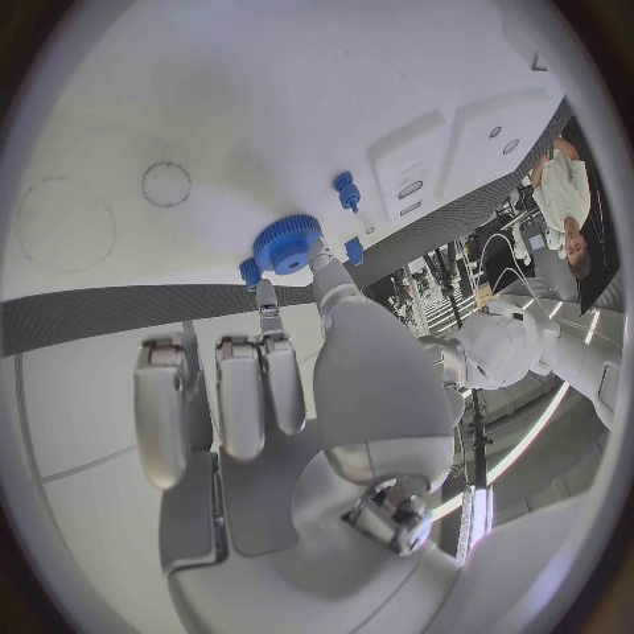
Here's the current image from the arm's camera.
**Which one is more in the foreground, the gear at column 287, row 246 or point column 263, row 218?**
point column 263, row 218

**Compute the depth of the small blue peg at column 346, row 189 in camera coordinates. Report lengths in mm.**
105 mm

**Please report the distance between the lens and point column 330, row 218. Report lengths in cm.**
15.0 cm

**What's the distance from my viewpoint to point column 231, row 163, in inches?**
2.7 in

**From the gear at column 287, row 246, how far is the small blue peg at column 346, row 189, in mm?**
58 mm

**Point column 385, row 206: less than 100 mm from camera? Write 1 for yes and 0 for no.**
0

